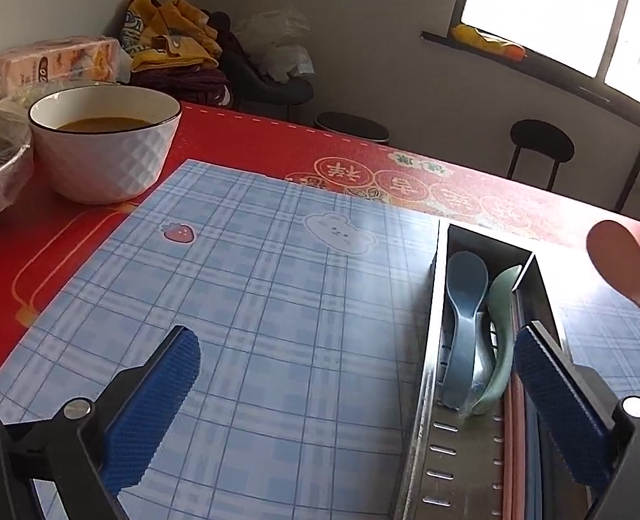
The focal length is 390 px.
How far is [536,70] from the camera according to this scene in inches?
42.10

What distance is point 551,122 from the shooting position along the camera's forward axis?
3.812ft

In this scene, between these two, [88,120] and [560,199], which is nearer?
[88,120]

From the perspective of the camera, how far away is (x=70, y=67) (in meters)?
0.465

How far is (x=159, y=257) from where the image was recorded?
26.6 cm

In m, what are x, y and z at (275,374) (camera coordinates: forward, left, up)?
(0.210, 0.025, -0.063)

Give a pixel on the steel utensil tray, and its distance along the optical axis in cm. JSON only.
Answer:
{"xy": [424, 434], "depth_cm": 14.7}

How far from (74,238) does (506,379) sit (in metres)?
0.314

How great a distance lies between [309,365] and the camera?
0.721ft

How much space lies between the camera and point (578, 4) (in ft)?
3.301

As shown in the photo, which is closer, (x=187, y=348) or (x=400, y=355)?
(x=187, y=348)

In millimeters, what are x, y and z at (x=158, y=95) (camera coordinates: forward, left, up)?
(345, 166, 159)

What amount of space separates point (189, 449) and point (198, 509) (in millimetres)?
31

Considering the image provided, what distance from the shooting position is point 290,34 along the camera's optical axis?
0.921m

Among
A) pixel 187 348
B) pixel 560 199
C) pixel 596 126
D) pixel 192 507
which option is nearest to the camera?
pixel 187 348

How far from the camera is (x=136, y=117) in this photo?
13.88 inches

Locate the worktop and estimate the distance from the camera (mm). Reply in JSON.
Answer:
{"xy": [255, 300], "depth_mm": 254}

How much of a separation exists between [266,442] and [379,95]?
1205 millimetres

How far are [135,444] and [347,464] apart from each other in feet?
0.412
